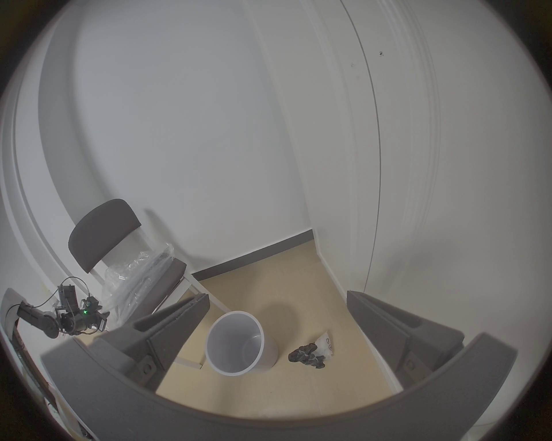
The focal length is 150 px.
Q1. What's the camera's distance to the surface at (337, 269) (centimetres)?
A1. 52.0

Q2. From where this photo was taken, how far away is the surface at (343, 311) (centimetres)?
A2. 58.3

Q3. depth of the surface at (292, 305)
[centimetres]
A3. 69.2

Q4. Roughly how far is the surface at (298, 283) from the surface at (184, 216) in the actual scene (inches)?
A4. 29.4

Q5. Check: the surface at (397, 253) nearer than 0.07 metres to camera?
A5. No

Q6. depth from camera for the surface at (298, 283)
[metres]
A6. 0.790

